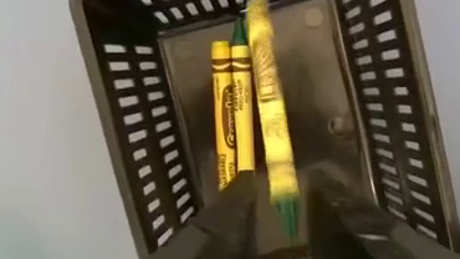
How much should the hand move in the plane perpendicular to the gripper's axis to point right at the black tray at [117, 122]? 5.7 cm to the left and 0.5 cm up, then it's aligned.
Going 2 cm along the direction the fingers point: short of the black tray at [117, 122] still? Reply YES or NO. YES
